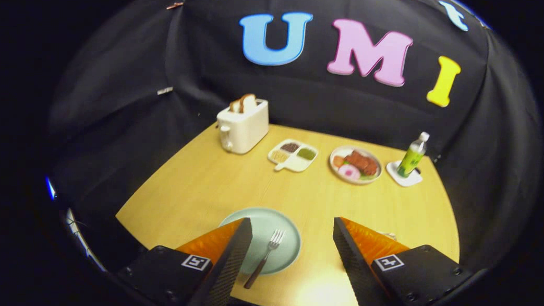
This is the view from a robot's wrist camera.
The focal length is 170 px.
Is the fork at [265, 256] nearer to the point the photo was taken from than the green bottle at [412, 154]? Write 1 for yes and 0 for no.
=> 1
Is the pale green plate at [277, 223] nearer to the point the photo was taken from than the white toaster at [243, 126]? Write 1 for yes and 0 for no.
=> 1
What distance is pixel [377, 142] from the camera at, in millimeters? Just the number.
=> 751
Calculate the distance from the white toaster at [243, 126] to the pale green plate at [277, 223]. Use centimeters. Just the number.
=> 37.8
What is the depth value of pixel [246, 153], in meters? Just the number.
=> 0.673
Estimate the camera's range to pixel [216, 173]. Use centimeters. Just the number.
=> 57.6
